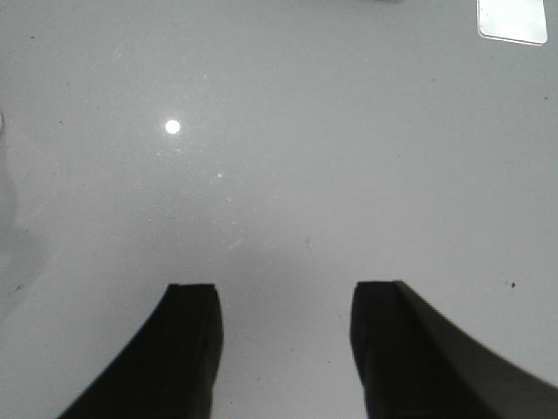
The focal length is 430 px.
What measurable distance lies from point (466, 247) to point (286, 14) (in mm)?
258

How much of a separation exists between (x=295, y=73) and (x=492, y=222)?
20.1 cm

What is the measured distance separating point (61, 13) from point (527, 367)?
1.528ft

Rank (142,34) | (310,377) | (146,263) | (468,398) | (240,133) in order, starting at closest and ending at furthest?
1. (468,398)
2. (310,377)
3. (146,263)
4. (240,133)
5. (142,34)

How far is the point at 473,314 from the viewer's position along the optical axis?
1.001 feet

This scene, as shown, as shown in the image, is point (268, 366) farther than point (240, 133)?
No

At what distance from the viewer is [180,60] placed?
14.73 inches

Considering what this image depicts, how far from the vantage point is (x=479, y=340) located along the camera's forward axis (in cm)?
29.7

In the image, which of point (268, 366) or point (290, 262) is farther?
point (290, 262)

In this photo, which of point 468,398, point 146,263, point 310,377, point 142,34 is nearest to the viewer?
point 468,398

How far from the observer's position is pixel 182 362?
0.080m

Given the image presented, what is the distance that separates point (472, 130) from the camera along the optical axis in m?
0.363

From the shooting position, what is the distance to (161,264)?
1.008 feet

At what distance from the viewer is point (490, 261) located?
12.62 inches

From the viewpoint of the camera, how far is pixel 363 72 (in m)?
0.380

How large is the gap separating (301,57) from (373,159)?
0.377 ft

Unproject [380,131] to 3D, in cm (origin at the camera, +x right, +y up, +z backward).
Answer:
(8.7, 5.7, -35.8)

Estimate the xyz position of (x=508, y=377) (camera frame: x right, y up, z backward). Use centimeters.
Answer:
(3.9, -3.0, -7.3)

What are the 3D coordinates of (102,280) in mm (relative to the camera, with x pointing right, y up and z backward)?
(-121, -56, -301)

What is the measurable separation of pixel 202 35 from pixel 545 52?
0.314 metres

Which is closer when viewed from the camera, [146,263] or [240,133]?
[146,263]

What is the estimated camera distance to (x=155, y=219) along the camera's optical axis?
0.319 m

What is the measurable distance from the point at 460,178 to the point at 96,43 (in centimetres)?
32.8
